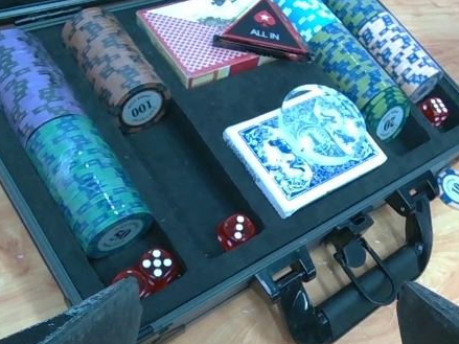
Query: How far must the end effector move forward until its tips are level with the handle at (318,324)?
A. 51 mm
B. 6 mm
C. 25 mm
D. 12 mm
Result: A
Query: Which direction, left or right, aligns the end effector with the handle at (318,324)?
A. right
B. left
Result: A
